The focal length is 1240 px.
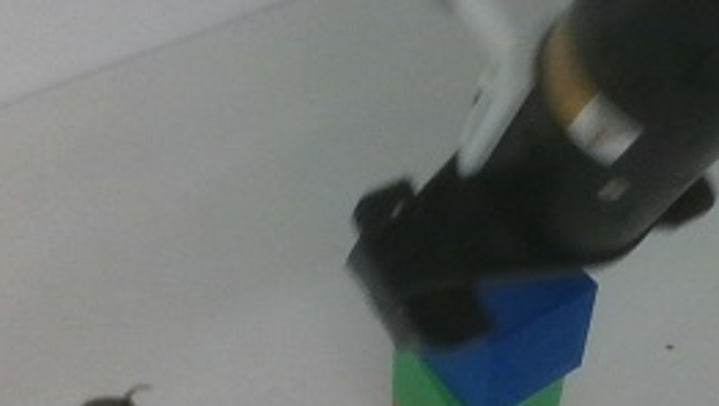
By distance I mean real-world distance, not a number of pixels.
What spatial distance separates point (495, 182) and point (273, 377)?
0.902 feet

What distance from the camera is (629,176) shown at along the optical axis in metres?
0.304

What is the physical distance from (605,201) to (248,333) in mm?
327

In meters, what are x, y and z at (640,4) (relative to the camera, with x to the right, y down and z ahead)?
(0.059, -0.042, 0.254)

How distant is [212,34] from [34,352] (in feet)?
0.784

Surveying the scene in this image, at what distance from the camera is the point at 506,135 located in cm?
33.8

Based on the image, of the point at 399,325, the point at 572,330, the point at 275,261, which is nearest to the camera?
the point at 399,325

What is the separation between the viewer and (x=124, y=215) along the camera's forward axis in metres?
0.671

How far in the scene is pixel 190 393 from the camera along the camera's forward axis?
0.594 meters

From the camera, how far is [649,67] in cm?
26.4

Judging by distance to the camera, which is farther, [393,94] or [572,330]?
[393,94]

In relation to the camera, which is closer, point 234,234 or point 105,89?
point 234,234

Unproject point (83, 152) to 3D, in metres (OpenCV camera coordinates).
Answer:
(-0.149, -0.028, 0.702)

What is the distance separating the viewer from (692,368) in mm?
590

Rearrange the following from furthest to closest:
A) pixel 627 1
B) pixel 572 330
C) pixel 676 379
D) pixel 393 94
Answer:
pixel 393 94, pixel 676 379, pixel 572 330, pixel 627 1

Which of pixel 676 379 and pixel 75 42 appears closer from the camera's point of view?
pixel 676 379

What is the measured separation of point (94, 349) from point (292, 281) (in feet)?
0.324

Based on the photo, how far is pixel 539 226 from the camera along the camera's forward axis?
34.6 cm

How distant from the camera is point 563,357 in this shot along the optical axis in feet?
1.502

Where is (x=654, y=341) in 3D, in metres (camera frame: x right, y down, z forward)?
(0.145, 0.069, 0.602)

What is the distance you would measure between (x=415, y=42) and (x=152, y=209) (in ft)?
0.634

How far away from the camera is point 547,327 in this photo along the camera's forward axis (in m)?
0.437

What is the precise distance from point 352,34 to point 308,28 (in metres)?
0.027
